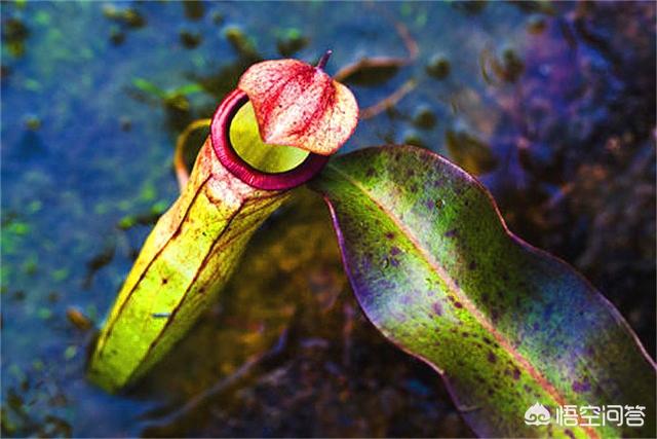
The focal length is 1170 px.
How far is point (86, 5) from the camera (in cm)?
47.2
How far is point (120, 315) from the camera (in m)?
0.424
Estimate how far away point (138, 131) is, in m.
0.472
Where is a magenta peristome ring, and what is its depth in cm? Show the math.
Location: (243, 166)
Edge pixels: (213, 121), (300, 185)
Size in pixels = sqrt((300 - 213)^2 + (185 - 121)^2) = 108 px
Physical size ≈ 3.3 cm
Distance = focal length * physical size / size in pixels = 1170 * 3.3 / 108 = 35.8 cm
